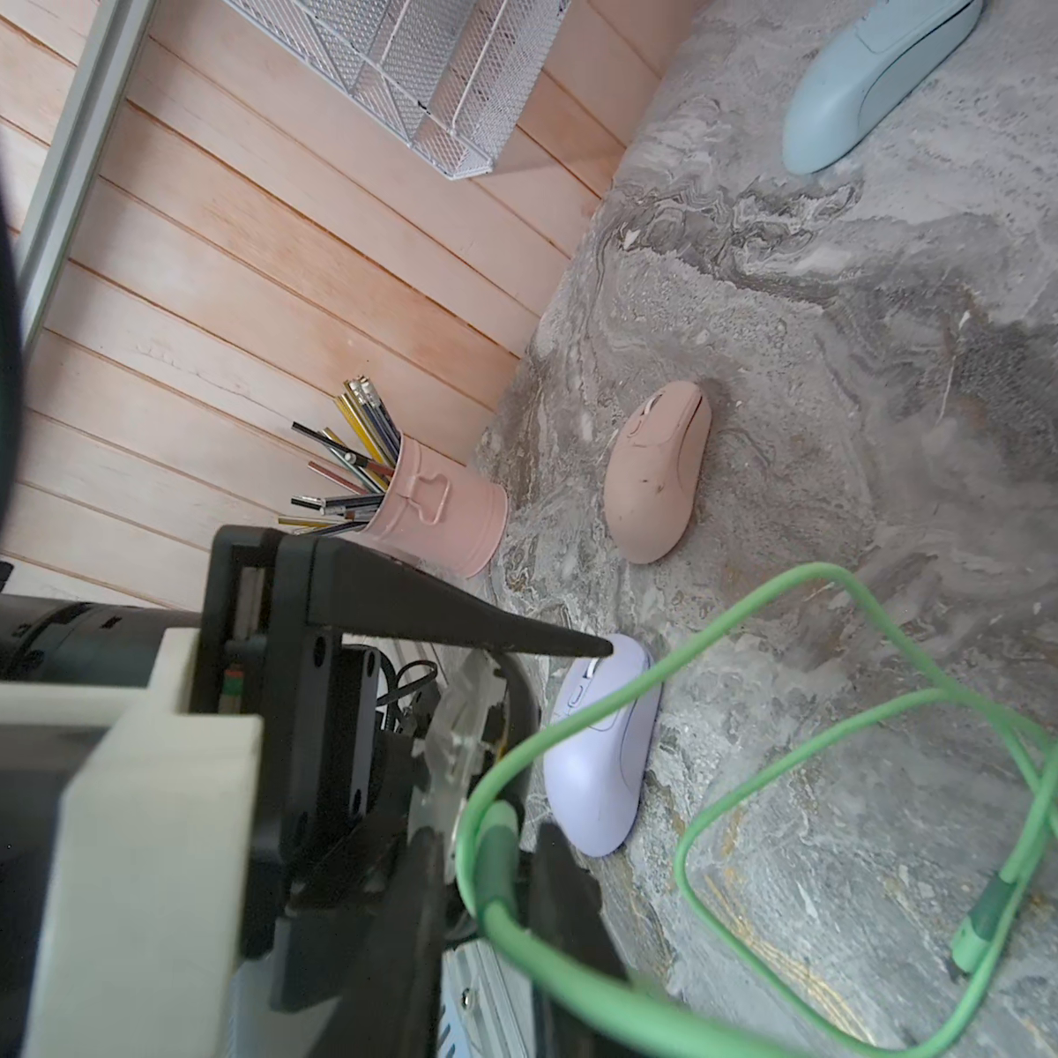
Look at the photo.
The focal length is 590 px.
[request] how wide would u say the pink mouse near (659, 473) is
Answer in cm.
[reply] It's about 5.5 cm across.
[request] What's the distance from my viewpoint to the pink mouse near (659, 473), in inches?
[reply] It's 13.5 in away.
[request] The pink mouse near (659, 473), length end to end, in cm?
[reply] About 10.8 cm.
